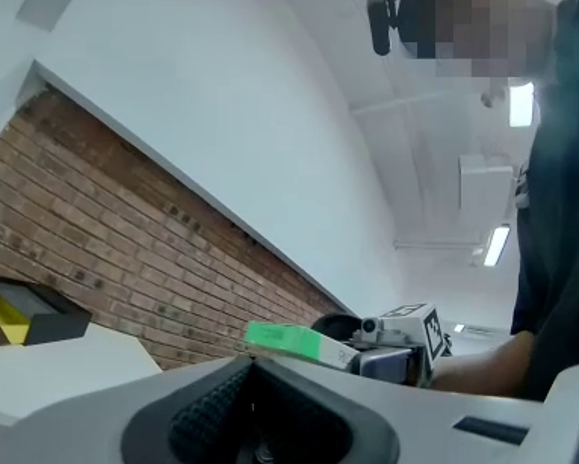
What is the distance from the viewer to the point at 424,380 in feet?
0.697

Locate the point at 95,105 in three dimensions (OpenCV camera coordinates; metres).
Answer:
(-0.613, -0.435, 0.536)

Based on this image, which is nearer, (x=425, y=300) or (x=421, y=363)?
(x=421, y=363)

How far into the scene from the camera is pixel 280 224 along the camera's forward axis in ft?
4.221

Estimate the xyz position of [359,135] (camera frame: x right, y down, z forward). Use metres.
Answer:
(0.765, -1.037, 2.389)

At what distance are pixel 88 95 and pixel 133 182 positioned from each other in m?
0.368

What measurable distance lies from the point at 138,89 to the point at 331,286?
175.5 cm

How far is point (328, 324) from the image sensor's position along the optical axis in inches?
31.66

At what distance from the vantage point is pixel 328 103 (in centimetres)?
185.2

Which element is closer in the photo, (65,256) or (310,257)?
(65,256)

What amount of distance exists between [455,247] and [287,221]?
129.51 inches

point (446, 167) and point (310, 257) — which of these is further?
point (446, 167)

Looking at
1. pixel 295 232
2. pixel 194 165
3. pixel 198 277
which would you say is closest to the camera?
pixel 194 165

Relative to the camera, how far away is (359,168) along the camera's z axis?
2.326 meters

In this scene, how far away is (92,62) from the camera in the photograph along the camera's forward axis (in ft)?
1.646

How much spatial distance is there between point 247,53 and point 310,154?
0.759 m

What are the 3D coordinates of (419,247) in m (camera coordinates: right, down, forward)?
(2.122, 0.228, 3.584)

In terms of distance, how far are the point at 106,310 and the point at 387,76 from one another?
2.637 metres

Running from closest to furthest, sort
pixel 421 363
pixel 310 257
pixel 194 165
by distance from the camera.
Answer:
pixel 421 363
pixel 194 165
pixel 310 257

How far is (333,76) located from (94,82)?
2.051 metres

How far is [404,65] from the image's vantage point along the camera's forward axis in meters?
1.728

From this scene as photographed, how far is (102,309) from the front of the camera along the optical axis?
25.88 inches

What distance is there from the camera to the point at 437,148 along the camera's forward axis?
2.347 metres
